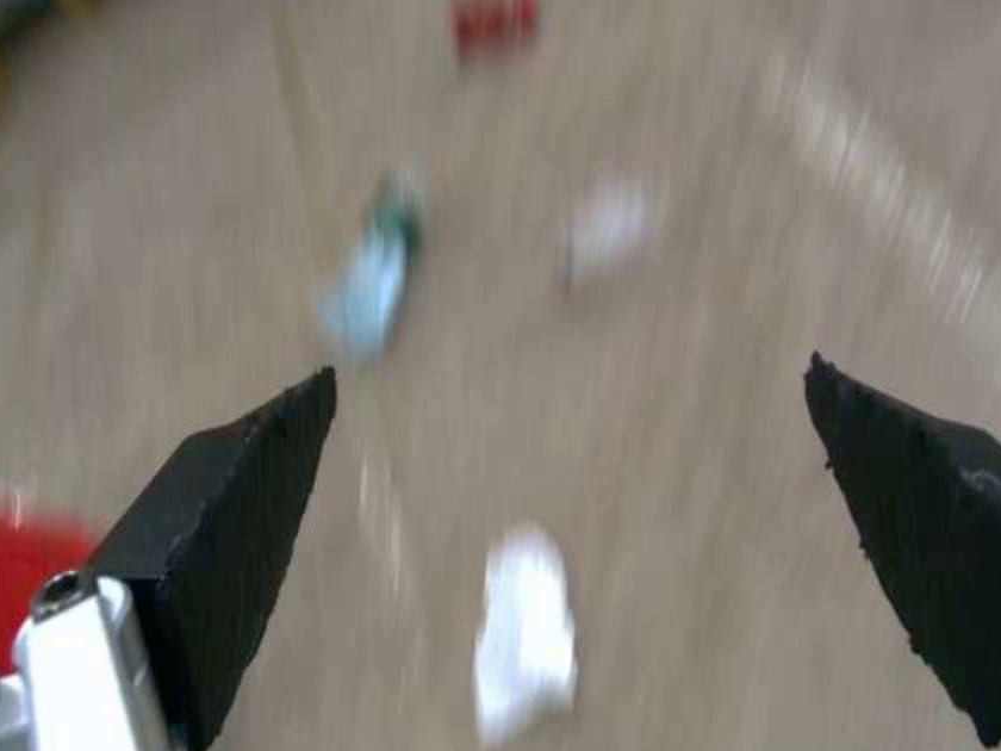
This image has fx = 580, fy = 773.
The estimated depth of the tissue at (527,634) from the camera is 18.6 inches.
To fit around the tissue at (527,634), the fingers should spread 3.3 inches.
